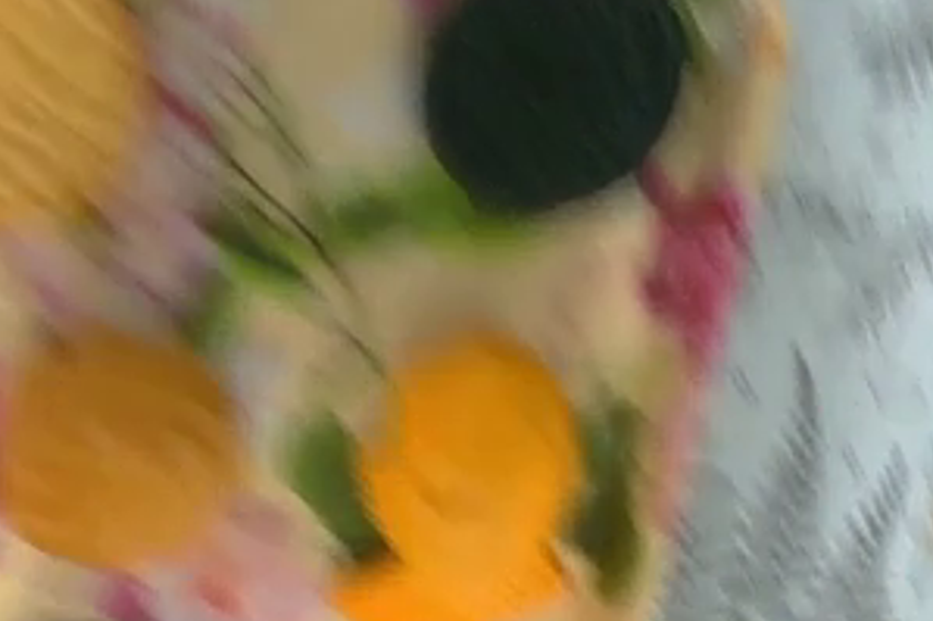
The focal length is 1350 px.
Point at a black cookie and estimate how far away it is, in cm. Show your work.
Location: (556, 70)
Edge pixels: (448, 6), (650, 153)
Size in pixels = sqrt((650 - 448)^2 + (153 - 6)^2) = 250 px
Physical size: about 4.1 cm
Distance from the camera = focal length * physical size / size in pixels = 1350 * 4.1 / 250 = 22.1 cm
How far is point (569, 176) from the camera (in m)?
0.225
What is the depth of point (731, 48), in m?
0.227
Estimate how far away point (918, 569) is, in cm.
25.9
